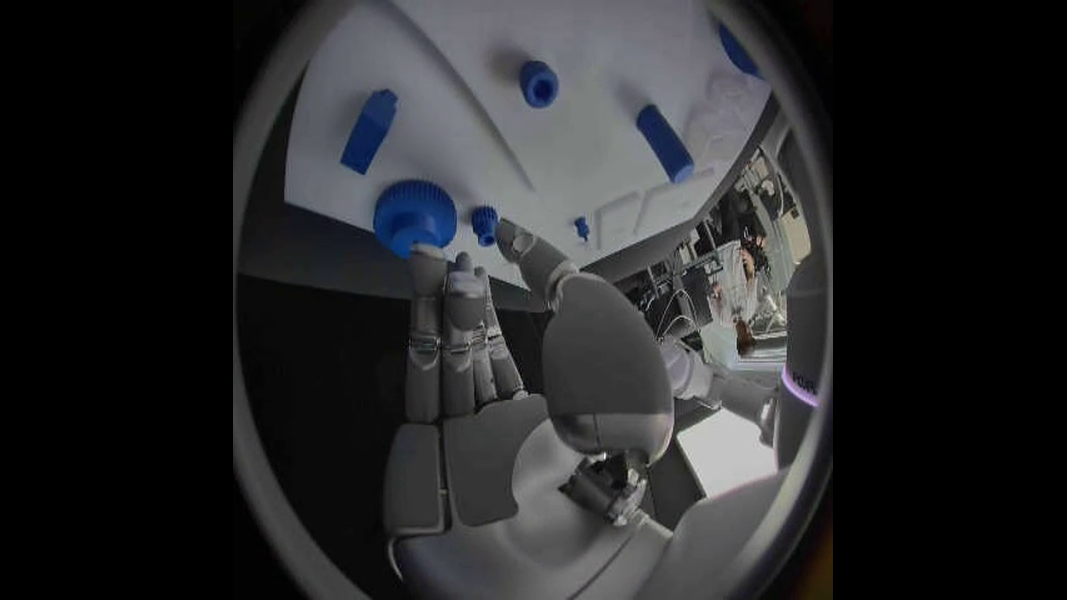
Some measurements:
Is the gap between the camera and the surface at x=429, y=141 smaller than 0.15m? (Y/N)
Y

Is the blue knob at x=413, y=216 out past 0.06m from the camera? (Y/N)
Y

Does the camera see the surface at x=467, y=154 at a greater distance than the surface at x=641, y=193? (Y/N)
N

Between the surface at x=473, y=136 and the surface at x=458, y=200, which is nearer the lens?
the surface at x=473, y=136

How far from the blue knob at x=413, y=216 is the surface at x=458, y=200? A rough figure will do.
approx. 0.04m

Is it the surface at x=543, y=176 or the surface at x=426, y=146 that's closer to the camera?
the surface at x=426, y=146

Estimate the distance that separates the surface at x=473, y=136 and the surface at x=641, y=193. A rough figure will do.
approx. 0.17m

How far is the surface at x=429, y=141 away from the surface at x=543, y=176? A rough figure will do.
approx. 0.07m

